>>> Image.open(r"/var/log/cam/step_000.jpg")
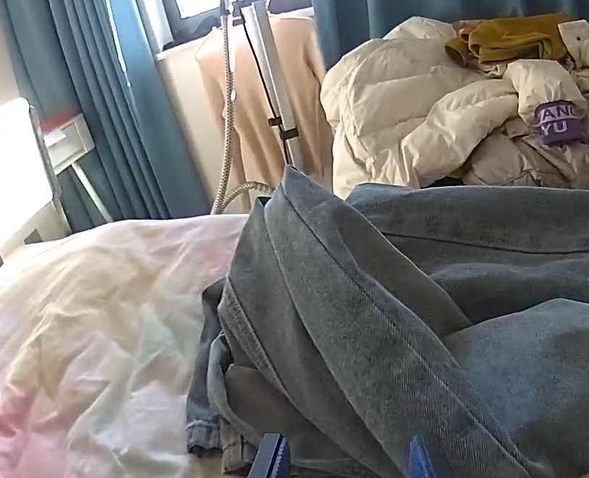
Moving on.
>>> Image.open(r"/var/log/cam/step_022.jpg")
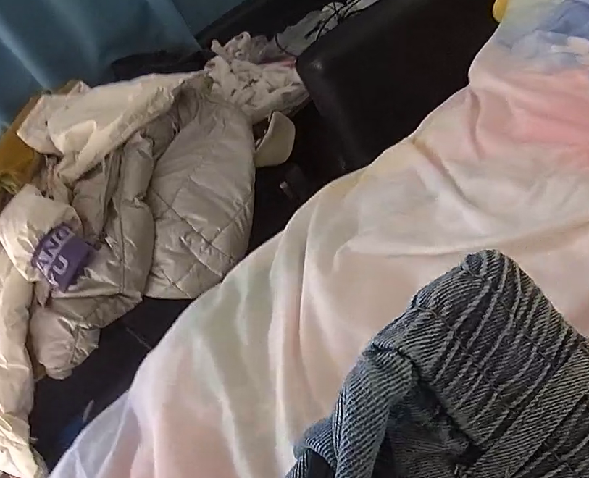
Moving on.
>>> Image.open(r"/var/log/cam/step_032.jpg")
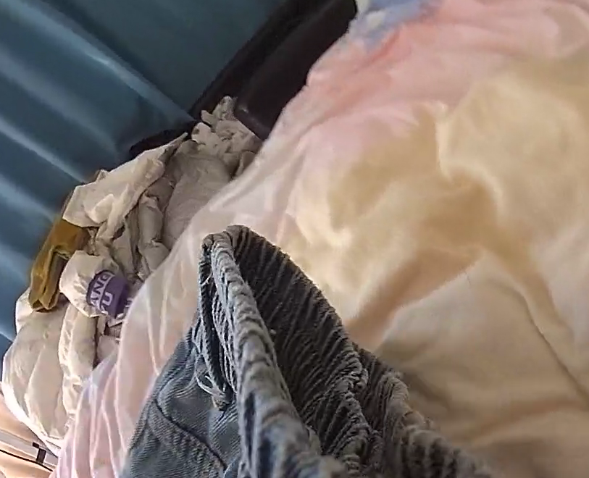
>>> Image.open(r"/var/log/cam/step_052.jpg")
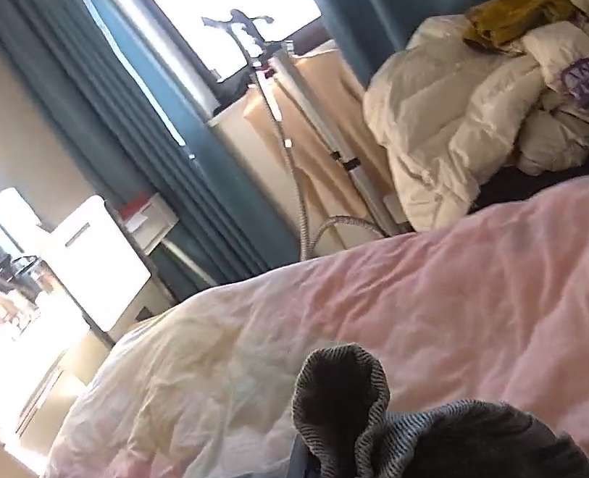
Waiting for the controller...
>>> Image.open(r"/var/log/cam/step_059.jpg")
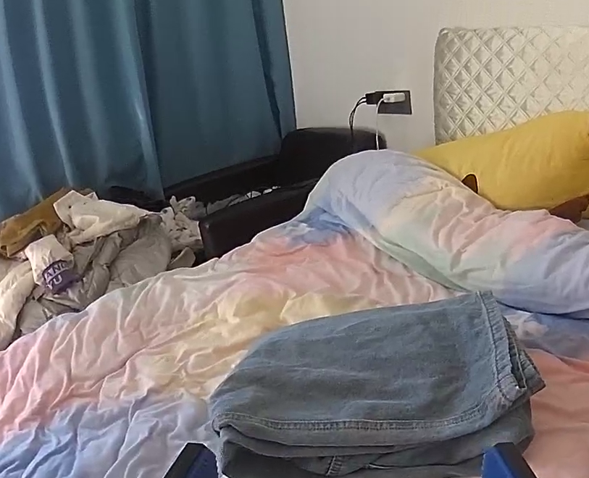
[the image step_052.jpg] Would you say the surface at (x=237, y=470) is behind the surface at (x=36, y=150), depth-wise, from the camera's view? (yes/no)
No.
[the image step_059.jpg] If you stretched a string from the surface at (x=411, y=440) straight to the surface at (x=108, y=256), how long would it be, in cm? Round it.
Roughly 112 cm.
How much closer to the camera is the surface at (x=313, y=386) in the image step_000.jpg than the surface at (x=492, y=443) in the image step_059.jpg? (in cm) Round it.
11 cm.
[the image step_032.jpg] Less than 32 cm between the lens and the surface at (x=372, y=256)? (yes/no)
Yes.
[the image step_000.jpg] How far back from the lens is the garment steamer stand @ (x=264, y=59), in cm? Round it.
Roughly 110 cm.
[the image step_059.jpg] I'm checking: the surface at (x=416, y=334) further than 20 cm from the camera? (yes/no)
Yes.
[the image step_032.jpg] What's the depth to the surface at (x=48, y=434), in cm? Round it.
Roughly 88 cm.
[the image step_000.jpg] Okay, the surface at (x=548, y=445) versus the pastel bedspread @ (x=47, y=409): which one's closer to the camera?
The surface at (x=548, y=445).
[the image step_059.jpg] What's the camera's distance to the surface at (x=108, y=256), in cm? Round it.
Roughly 125 cm.
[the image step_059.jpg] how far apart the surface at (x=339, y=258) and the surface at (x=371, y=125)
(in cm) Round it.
Roughly 91 cm.
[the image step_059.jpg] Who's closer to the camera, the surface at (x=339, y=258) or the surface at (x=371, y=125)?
The surface at (x=339, y=258).
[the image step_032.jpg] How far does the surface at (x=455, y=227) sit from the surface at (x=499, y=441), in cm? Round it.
Roughly 11 cm.
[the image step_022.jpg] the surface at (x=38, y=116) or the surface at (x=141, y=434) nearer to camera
The surface at (x=141, y=434).
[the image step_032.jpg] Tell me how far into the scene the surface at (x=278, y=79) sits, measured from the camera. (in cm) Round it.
Roughly 78 cm.
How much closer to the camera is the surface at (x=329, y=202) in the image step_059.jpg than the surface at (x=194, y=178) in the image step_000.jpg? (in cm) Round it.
68 cm.
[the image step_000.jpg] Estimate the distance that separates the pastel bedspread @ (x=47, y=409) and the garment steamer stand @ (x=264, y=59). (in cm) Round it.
Roughly 99 cm.
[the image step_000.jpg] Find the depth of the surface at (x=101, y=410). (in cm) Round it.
Roughly 32 cm.
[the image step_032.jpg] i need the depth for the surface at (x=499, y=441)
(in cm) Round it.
Roughly 15 cm.
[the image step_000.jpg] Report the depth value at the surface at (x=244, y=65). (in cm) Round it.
Roughly 123 cm.
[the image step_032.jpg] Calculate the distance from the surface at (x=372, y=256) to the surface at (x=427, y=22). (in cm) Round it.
Roughly 29 cm.
